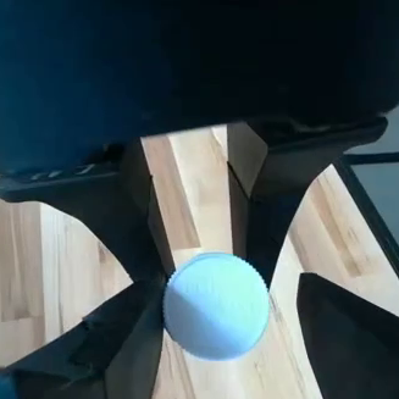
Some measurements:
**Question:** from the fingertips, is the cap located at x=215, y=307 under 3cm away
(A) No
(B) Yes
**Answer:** B

